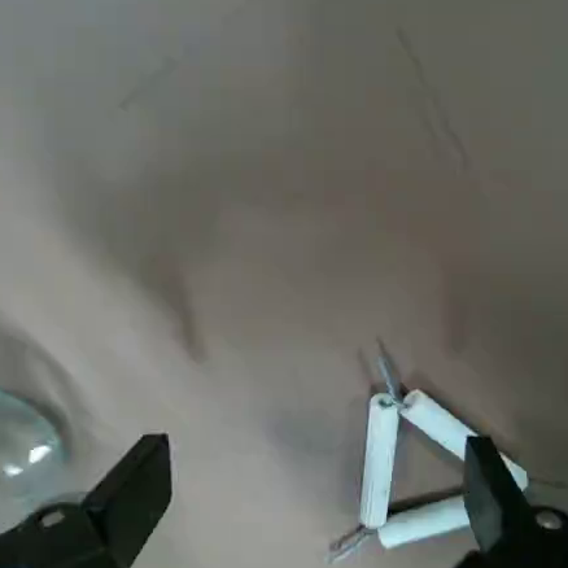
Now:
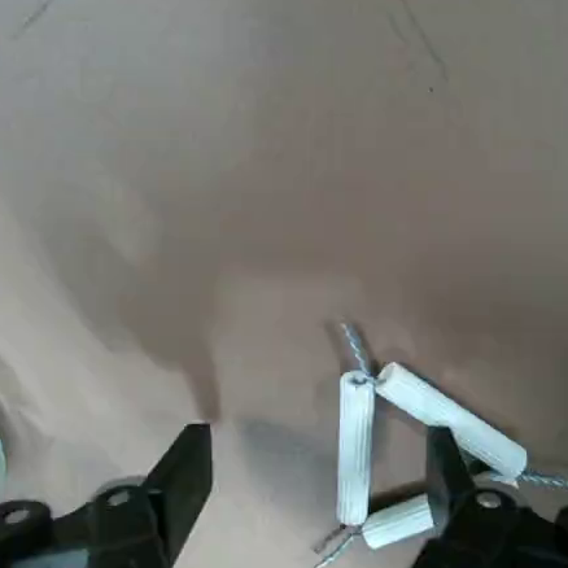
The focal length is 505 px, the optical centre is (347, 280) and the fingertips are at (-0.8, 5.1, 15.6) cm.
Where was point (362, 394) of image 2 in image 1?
[388, 415]
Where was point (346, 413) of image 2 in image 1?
[373, 430]
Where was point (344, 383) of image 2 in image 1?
[372, 404]
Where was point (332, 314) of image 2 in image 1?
[364, 344]
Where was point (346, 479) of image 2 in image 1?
[369, 487]
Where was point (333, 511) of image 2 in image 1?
[355, 514]
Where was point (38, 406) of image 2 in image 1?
[97, 416]
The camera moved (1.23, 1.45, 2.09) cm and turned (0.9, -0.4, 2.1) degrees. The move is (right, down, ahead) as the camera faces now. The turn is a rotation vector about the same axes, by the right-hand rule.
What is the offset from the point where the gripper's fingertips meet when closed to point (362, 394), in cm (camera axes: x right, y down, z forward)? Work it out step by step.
Same point in image 1: (388, 415)
Lens distortion: small
Corrected for the turn = (388, 415) rotated by (-0.9, 0.4, -2.1) degrees = (397, 422)
Parallax in x = 397 - 362 = 35 px
Pixels from centre = 397 - 347 = 50 px
Depth = (focal length × move right - pixels from centre × move ahead) / parallax = (505 × 1.23 - 50 × 2.09) / 35 = (621.15 - 104.5) / 35 = 516.65 / 35 = 14.8 cm
Right of the camera = (x - centre x) × depth / focal length = (362 - 347) × 14.8 / 505 = 0.4 cm
Down from the camera = (y - centre y) × depth / focal length = (394 - 280) × 14.8 / 505 = 3.3 cm
From the fingertips = (right, down, depth) - fingertips = (0.4, 3.3, 14.8) - (-0.8, 5.1, 15.6) = (1.2, -1.8, -0.8) cm
If I closed now, would that point be between the fingertips? maybe
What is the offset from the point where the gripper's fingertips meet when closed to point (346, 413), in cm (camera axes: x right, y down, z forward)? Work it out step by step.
Same point in image 1: (373, 430)
Lens distortion: small
Corrected for the turn = (373, 430) rotated by (-0.9, 0.4, -2.1) degrees = (382, 438)
Parallax in x = 382 - 346 = 36 px
Pixels from centre = 382 - 347 = 35 px
Depth = (focal length × move right - pixels from centre × move ahead) / parallax = (505 × 1.23 - 35 × 2.09) / 36 = (621.15 - 73.15) / 36 = 548 / 36 = 15.2 cm
Right of the camera = (x - centre x) × depth / focal length = (346 - 347) × 15.2 / 505 = 0.0 cm
Down from the camera = (y - centre y) × depth / focal length = (413 - 280) × 15.2 / 505 = 4.0 cm
From the fingertips = (right, down, depth) - fingertips = (0.0, 4.0, 15.2) - (-0.8, 5.1, 15.6) = (0.8, -1.1, -0.4) cm
If I closed now, would that point be between the fingertips? maybe
